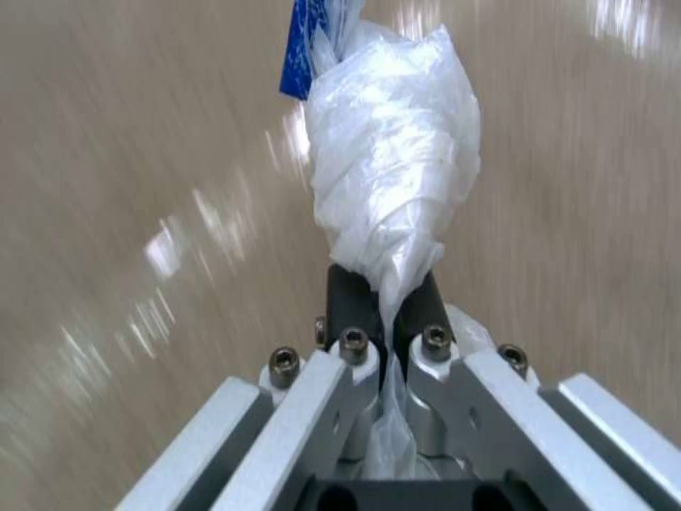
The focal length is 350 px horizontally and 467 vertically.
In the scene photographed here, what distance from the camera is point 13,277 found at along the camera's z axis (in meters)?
0.20

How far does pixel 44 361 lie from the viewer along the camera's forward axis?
0.618 feet

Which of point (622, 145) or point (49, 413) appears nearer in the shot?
point (49, 413)

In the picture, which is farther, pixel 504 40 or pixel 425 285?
pixel 504 40

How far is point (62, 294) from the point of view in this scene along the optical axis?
200 millimetres

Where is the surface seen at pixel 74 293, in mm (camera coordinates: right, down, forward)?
(-156, 17, 200)

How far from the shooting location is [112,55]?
0.848 ft

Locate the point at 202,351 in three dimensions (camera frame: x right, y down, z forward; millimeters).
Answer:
(-76, 40, 190)

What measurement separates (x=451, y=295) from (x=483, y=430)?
131mm

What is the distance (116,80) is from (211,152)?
0.09m

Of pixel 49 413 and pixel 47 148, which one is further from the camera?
pixel 47 148

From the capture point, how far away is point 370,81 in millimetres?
107

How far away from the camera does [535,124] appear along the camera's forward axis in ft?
0.79

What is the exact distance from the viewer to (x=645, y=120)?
0.790 ft

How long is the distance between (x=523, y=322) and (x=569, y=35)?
0.19 meters

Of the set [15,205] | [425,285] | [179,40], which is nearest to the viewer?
[425,285]

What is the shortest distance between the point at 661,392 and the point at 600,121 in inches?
5.44

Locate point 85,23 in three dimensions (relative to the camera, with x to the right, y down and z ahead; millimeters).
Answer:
(-199, -135, 268)

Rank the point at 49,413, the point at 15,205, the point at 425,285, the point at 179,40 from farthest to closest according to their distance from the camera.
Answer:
1. the point at 179,40
2. the point at 15,205
3. the point at 49,413
4. the point at 425,285

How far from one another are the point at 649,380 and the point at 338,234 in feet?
0.63

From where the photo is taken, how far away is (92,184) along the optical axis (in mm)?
223

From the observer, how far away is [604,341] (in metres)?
0.19

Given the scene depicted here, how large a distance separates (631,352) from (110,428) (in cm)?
28.4
